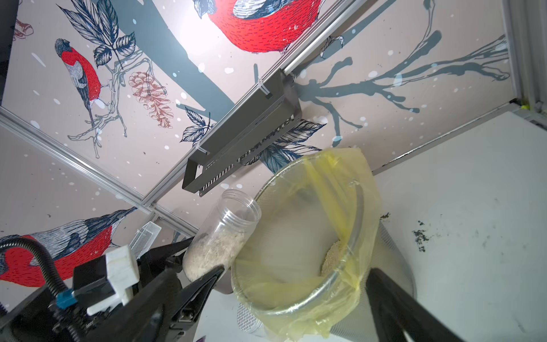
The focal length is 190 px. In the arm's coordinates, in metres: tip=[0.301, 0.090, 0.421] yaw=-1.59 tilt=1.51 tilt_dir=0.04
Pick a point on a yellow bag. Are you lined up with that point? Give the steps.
Yellow bag: pixel (312, 200)
Going straight down, the gripper lands: below the picture
Error right in the picture ≈ -0.064 m
Error up in the picture ≈ 0.292 m
Picture right, in the arm's axes = (cos(yaw), sin(yaw)) = (cos(-1.59), sin(-1.59)) = (-0.019, -1.000)
Picture up, in the arm's axes = (-sin(yaw), cos(yaw)) = (1.000, -0.019)
Move = error right × picture right + error up × picture up = -0.064 × (-0.019, -1.000) + 0.292 × (1.000, -0.019) = (0.293, 0.058) m
Goal = tip + move = (0.301, 0.090) + (0.293, 0.058) = (0.594, 0.148) m
Distance to move = √(0.293² + 0.058²) = 0.299 m
Lined up (within 0.02 m)? 0.299 ≥ 0.02, so no
